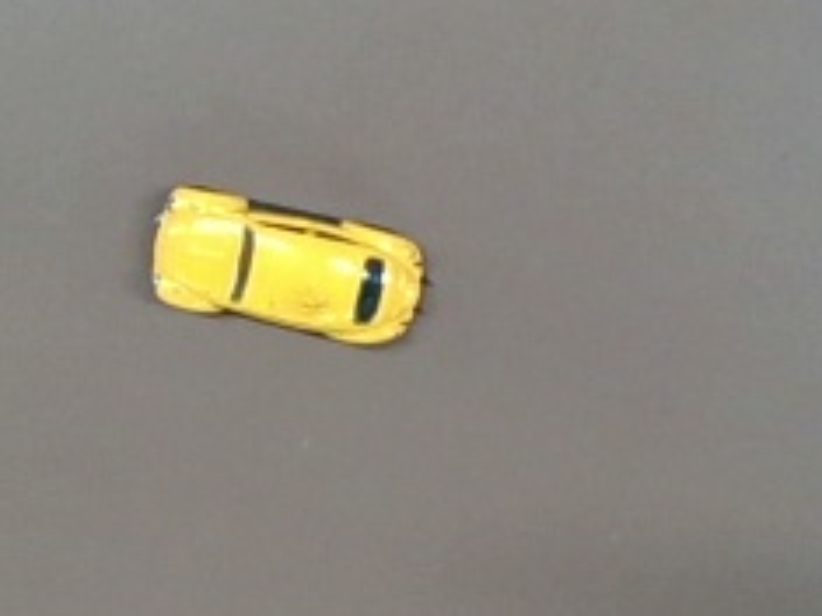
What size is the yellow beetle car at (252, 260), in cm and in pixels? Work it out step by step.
True size ≈ 10.6 cm
Edge pixels: (153, 240), (421, 295)
Size in pixels = √((421 − 153)² + (295 − 240)²) = 274 px
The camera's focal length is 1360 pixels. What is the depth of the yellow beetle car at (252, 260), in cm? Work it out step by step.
Depth = focal length × true size / size in pixels = 1360 × 10.6 / 274 = 52.6 cm
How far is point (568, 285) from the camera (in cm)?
55.0
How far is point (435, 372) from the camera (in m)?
0.56
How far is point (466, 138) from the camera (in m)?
0.54
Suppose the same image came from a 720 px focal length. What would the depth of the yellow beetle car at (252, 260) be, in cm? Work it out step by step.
Depth = focal length × true size / size in pixels = 720 × 10.6 / 274 = 27.9 cm
